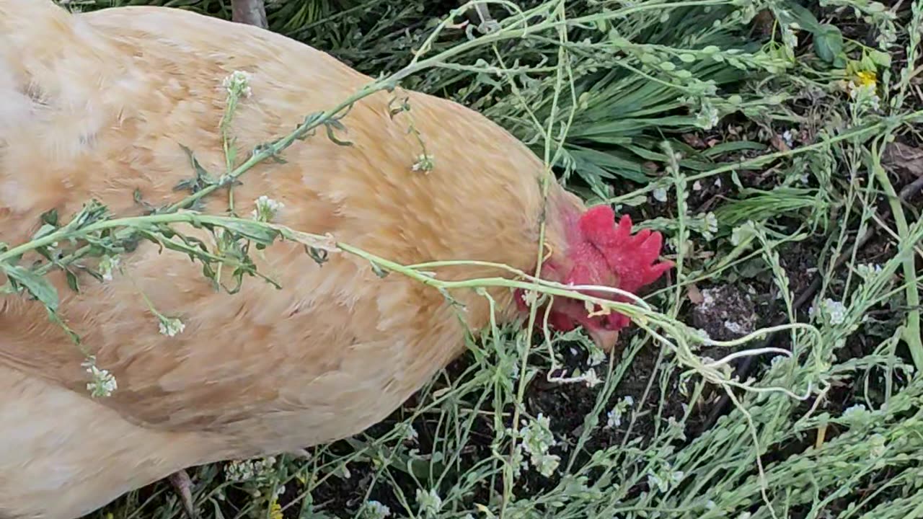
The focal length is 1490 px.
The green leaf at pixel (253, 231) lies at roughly 622 mm from the camera.
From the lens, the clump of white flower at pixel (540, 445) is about 795 mm away.
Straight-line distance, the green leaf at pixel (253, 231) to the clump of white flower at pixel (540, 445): 243 mm.
